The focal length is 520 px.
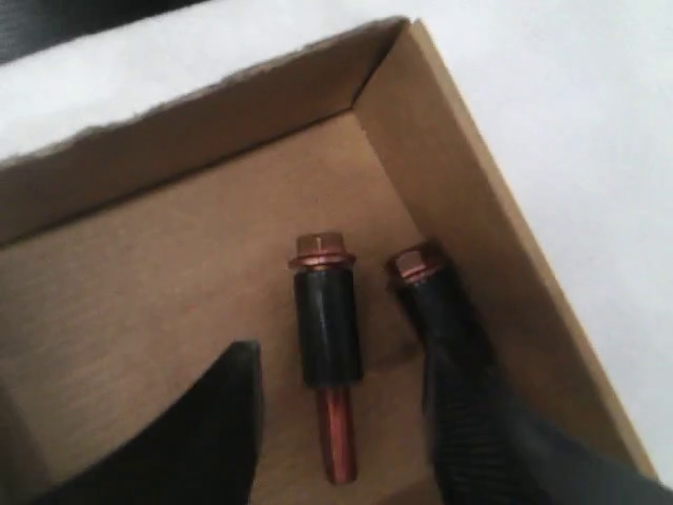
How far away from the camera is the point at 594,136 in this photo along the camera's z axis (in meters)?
0.204

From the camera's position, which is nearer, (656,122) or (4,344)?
(4,344)

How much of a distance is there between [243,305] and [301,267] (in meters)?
0.022

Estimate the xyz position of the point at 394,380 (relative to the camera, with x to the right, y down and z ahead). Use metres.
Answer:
(0.019, 0.049, 0.171)

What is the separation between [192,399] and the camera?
88 mm

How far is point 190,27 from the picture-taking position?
0.176 metres

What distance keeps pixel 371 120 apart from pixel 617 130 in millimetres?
104

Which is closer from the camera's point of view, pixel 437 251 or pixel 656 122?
pixel 437 251

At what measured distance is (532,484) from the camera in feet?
0.209

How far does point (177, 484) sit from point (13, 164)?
0.281 ft

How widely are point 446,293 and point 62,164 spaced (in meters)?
0.113

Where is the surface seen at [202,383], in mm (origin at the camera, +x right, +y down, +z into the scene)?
(-24, 27, 93)

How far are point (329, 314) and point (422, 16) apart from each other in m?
0.117

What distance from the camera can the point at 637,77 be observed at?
8.39 inches

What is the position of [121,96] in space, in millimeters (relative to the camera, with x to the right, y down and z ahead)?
(-69, -43, 167)

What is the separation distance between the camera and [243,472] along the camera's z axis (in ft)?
0.320

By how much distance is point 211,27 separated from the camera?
17.8cm

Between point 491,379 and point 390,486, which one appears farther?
point 390,486

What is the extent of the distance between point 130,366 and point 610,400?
0.433 ft

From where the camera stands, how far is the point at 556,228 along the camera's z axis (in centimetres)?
19.4

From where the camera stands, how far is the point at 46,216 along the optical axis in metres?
0.149

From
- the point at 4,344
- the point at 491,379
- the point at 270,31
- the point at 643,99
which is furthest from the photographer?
the point at 643,99

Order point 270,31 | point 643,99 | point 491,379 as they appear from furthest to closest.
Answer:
point 643,99 > point 270,31 > point 491,379
